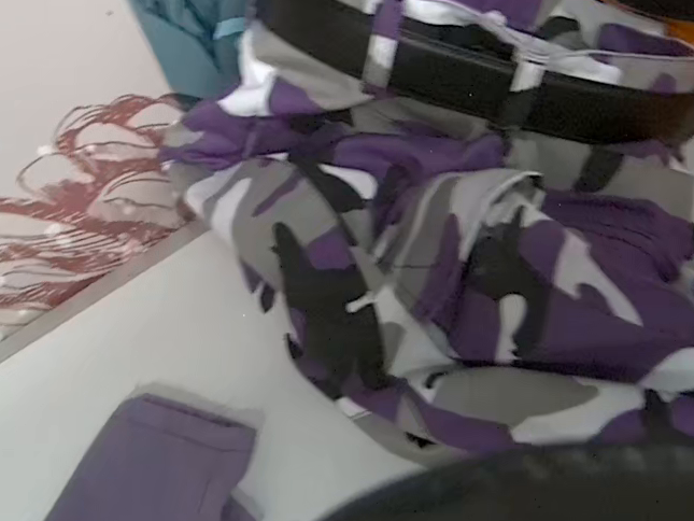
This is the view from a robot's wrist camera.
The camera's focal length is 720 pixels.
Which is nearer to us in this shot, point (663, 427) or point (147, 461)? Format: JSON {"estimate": "point (663, 427)"}
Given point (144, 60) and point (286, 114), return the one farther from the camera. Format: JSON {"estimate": "point (144, 60)"}
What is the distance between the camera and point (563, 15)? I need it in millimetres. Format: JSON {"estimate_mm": 533}
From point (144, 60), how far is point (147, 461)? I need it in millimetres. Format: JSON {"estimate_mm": 252}
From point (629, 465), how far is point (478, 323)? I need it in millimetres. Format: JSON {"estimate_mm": 319}
